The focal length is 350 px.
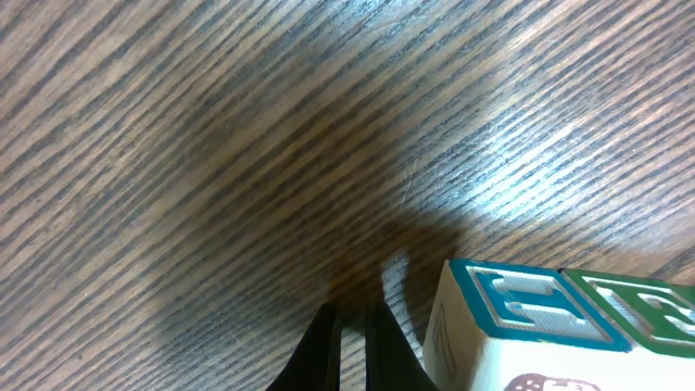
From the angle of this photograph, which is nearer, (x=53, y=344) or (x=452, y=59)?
(x=452, y=59)

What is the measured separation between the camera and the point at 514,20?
72 millimetres

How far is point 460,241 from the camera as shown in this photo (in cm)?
8.9

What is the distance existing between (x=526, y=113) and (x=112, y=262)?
11.0cm

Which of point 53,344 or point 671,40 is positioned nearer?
point 671,40

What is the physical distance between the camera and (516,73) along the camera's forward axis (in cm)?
7.5

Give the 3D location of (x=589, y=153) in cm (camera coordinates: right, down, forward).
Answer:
(5.5, -1.0, 8.1)

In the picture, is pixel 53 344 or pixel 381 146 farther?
pixel 53 344

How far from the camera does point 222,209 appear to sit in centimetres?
8.8

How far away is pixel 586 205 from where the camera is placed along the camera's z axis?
0.09 metres

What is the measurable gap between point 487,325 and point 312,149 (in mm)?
52

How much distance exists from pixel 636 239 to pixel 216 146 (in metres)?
0.11

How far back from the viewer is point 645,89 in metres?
0.08

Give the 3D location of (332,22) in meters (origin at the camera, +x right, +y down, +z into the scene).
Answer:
(-0.003, -0.036, 0.073)

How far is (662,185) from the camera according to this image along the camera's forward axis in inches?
3.26

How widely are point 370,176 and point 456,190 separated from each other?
0.069 feet

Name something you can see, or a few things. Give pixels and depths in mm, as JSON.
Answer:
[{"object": "table", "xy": [217, 129], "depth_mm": 81}, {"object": "green-lettered block", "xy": [652, 310], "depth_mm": 76}, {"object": "teal-lettered block", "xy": [533, 310], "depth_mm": 71}]

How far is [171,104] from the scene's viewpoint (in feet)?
0.26
